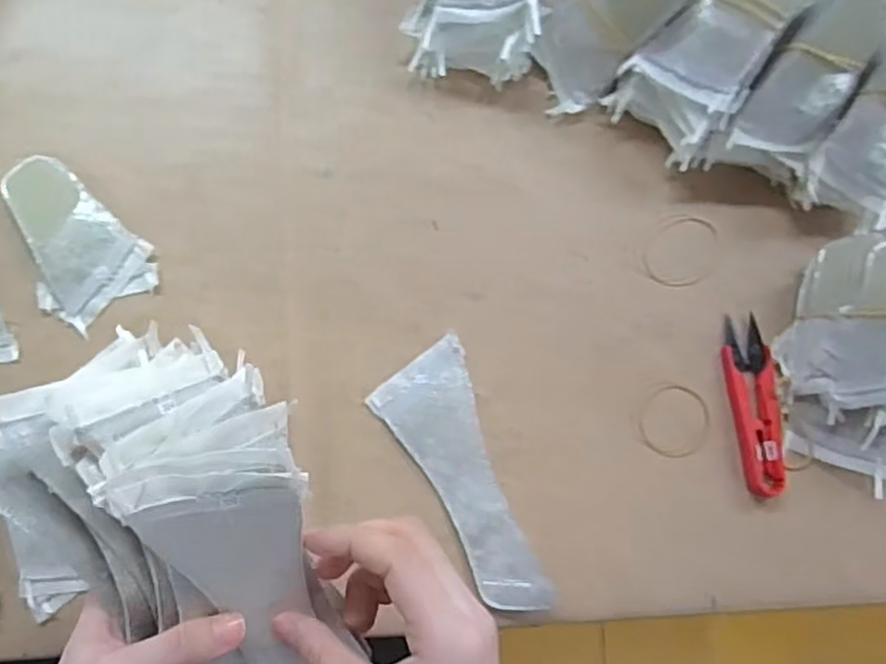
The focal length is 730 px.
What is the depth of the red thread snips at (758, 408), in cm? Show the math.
Endpoints: (727, 317), (765, 501)
Physical span ~ 12.1 cm
Span in pixels = sqrt((765 - 727)**2 + (501 - 317)**2) = 188 px
Distance from the camera = focal length * physical span / span in pixels = 730 * 12.1 / 188 = 47.0 cm
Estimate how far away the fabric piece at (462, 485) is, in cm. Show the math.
Endpoints: (441, 337), (544, 614)
Physical span ~ 17.9 cm
Span in pixels = sqrt((544 - 441)**2 + (614 - 337)**2) = 296 px
Distance from the camera = focal length * physical span / span in pixels = 730 * 17.9 / 296 = 44.1 cm
